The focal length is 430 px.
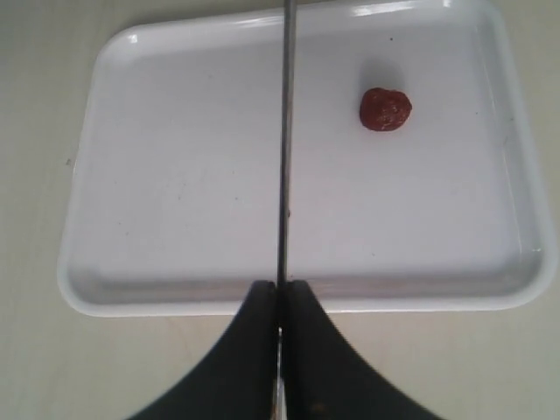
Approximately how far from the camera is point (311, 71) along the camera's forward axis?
274 millimetres

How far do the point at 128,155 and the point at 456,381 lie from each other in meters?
0.222

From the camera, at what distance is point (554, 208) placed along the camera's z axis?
0.222m

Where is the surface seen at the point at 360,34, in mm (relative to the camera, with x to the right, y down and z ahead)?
(52, -101, 277)

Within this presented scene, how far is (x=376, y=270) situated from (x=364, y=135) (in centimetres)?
7.9

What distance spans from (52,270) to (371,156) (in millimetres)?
198

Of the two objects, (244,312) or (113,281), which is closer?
(244,312)

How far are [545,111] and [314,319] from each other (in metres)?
0.216

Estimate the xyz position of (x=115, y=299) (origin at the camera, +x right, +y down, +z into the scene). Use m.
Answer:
(-0.089, 0.058, 0.237)

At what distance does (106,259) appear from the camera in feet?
0.825

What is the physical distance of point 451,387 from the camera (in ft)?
0.658

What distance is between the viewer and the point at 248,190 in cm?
25.2

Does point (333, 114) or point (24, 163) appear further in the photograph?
point (24, 163)

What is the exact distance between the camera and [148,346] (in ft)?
0.756

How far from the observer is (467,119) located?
0.802 feet

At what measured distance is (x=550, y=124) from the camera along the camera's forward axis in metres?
0.238

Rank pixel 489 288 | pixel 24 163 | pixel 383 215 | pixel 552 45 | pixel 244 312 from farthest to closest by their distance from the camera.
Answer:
1. pixel 24 163
2. pixel 552 45
3. pixel 383 215
4. pixel 489 288
5. pixel 244 312

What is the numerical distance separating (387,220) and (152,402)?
15.3 cm

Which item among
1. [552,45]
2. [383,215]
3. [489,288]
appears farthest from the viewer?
[552,45]

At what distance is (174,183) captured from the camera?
0.858 feet

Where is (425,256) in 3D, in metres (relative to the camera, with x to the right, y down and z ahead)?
(0.075, 0.033, 0.222)

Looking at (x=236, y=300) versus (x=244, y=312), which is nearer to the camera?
(x=244, y=312)

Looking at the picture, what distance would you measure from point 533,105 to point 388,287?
13.3 centimetres
